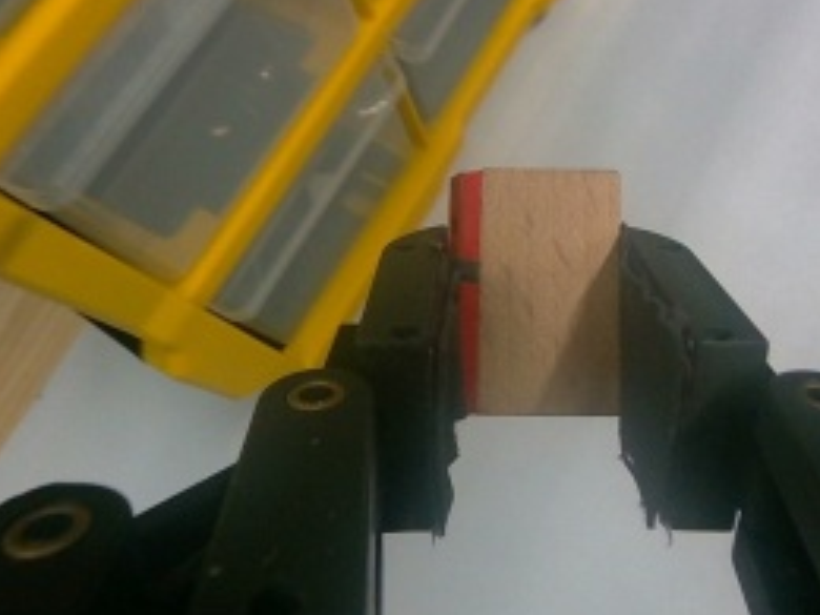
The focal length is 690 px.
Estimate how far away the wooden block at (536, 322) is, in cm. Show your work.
Real size ≈ 3.1 cm
Endpoints: (536, 171), (536, 414)
Apparent size = 414 - 171 = 243 px
Distance from the camera = focal length · real size / apparent size = 690 · 3.1 / 243 = 8.8 cm
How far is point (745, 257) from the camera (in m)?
0.322
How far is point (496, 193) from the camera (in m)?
0.087
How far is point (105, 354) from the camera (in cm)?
35.4
